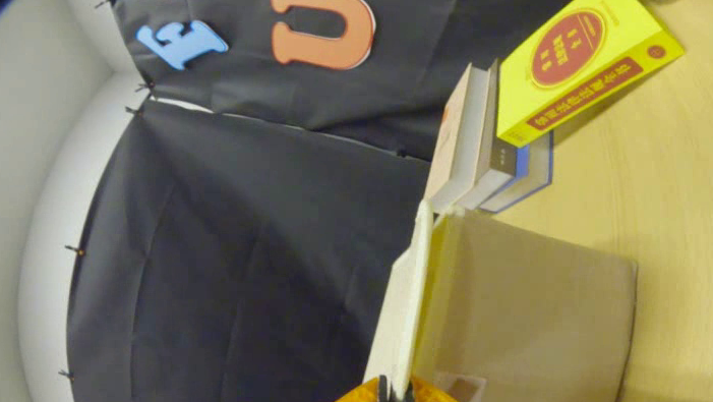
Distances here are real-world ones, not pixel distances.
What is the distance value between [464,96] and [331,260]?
2.349 feet

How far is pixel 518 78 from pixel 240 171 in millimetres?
1006

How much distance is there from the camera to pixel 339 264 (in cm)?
102.8

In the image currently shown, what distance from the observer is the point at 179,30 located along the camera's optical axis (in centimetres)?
84.9

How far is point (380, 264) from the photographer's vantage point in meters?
1.00

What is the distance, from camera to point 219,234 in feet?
3.66

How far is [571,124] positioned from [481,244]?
31.5cm

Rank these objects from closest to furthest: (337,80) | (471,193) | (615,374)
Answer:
(615,374)
(471,193)
(337,80)

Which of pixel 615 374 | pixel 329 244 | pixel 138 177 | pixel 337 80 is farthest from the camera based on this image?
pixel 138 177

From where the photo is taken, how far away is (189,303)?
1045 mm

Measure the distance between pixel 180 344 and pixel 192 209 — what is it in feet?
1.93

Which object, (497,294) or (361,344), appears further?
(361,344)

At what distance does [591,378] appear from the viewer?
136mm

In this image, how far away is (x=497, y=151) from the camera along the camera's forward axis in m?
0.41

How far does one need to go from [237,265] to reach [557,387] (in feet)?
3.58

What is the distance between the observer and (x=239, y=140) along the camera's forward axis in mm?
1190

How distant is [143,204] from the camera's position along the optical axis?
1.19 metres

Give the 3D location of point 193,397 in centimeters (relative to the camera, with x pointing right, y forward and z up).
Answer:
(-66.8, 90.6, -80.8)

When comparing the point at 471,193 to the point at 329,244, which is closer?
the point at 471,193

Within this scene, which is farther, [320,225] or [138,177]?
[138,177]

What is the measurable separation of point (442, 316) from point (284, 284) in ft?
3.18

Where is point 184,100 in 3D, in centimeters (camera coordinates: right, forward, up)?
(-79.4, 126.9, 53.3)

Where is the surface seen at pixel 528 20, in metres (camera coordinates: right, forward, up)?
(0.331, 0.515, 0.450)
